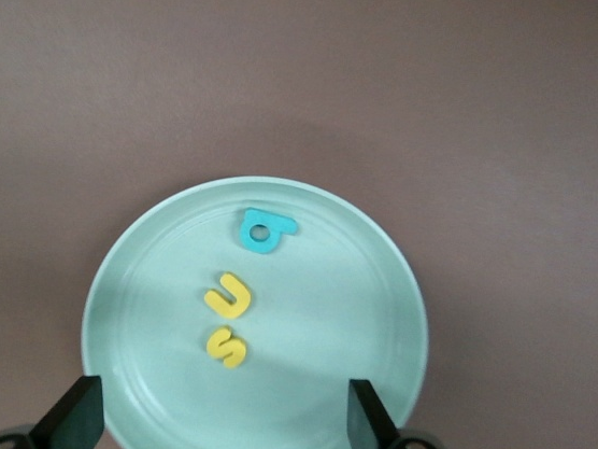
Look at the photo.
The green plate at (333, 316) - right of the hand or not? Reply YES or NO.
YES
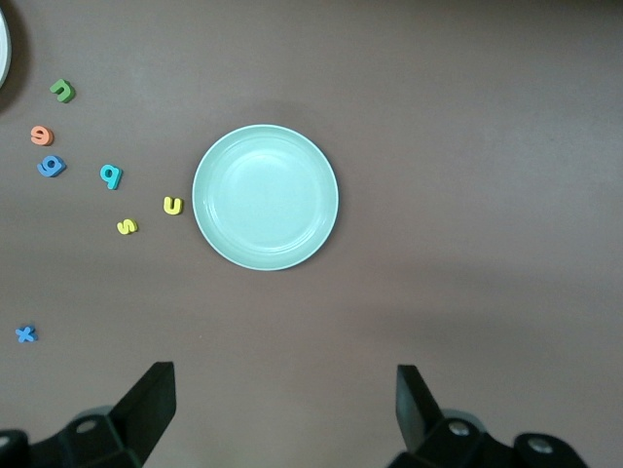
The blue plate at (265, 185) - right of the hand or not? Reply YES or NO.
NO
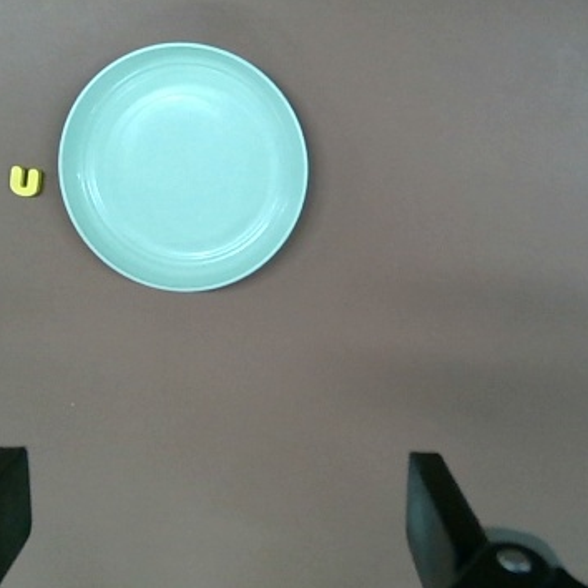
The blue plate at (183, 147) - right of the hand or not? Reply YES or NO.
NO
